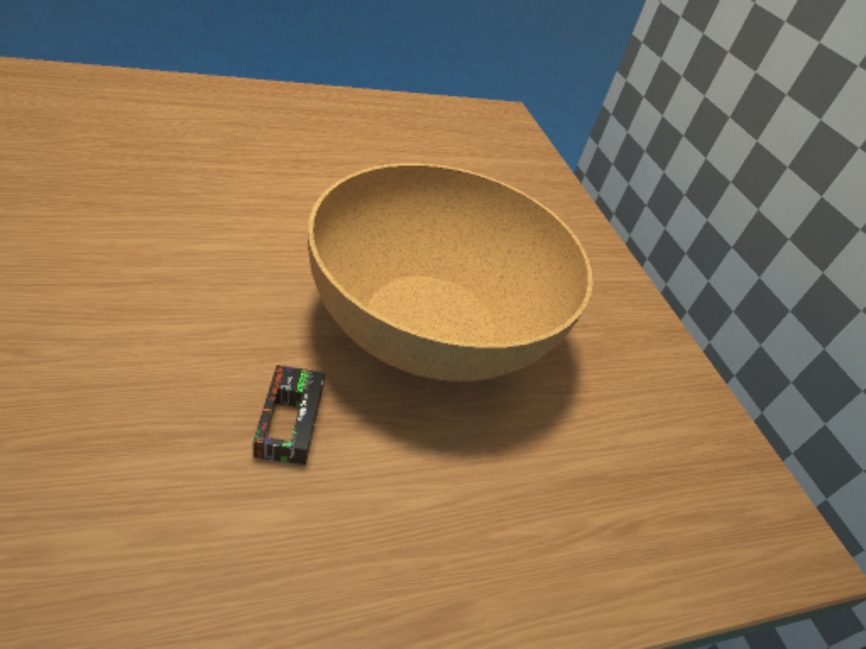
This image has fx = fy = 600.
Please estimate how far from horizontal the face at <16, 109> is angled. About 0 degrees.
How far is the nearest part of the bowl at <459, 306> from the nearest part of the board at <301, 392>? About 30 millimetres.
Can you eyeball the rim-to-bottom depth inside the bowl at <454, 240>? About 81 millimetres.
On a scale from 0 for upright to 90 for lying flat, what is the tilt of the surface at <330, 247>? About 27 degrees.
